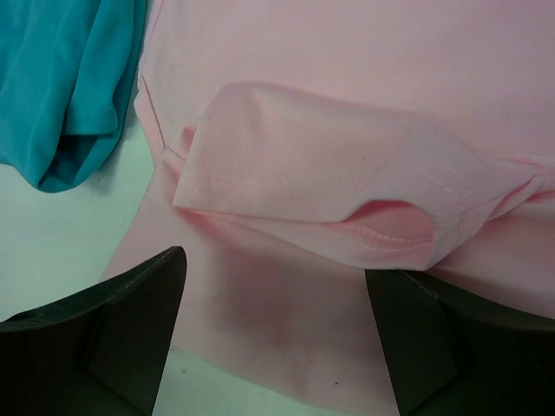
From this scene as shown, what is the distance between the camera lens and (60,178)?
0.24m

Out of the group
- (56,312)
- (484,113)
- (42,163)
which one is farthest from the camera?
(42,163)

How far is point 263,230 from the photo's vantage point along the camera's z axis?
0.546ft

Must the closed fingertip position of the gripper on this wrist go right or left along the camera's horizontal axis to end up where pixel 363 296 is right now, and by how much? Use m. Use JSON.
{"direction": "right", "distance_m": 0.042}

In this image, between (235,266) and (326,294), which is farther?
(235,266)

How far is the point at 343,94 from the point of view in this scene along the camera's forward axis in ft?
0.52

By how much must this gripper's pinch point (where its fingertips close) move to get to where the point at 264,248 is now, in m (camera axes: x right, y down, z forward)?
(-0.003, 0.003, 0.027)

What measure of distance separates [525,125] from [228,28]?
0.525 feet

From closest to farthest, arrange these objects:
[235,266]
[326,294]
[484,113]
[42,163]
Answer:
[484,113] → [326,294] → [235,266] → [42,163]

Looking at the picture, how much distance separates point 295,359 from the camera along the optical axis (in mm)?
167

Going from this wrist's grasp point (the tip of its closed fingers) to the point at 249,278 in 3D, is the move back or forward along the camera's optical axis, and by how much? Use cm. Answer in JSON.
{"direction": "forward", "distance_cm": 3.1}

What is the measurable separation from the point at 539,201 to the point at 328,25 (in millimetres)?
119

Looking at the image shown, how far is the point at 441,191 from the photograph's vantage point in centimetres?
11.9

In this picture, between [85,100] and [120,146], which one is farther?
[120,146]

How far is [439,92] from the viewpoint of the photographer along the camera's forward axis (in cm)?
13.9

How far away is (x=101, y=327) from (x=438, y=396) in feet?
0.27

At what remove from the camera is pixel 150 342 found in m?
0.11

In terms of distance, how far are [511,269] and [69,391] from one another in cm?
13.8

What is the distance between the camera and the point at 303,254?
167 millimetres

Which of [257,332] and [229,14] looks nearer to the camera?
[257,332]

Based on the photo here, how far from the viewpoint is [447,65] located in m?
0.14

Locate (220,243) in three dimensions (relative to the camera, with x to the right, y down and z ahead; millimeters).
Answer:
(-30, 20, 186)

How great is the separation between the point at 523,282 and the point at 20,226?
40.5 centimetres

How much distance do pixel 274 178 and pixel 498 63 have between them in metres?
0.10

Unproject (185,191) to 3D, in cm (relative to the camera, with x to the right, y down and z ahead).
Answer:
(-4.7, -0.8, 17.6)

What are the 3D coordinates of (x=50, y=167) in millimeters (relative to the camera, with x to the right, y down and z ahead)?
(-159, -28, 238)

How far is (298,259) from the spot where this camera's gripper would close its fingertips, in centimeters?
2.4
